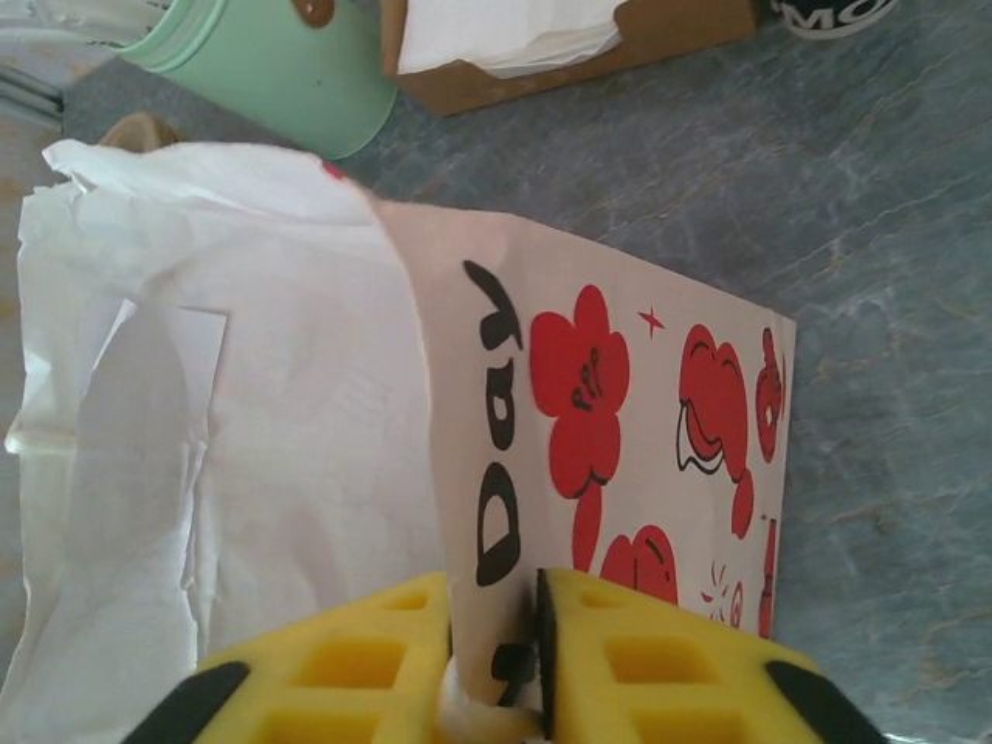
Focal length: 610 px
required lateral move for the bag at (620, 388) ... Right.
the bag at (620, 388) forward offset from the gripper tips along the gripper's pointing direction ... 4.2cm.
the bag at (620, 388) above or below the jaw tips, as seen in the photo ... Above.
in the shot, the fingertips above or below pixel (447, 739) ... Above.
